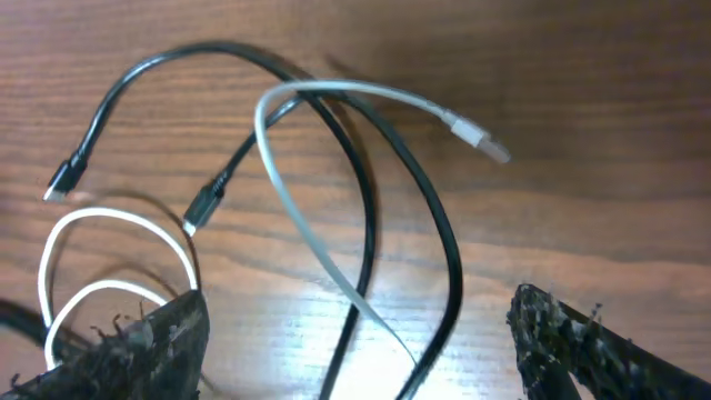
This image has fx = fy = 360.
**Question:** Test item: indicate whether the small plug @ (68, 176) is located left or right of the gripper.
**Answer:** I'd say left.

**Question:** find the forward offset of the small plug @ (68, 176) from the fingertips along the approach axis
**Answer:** Something like 4.7 inches.

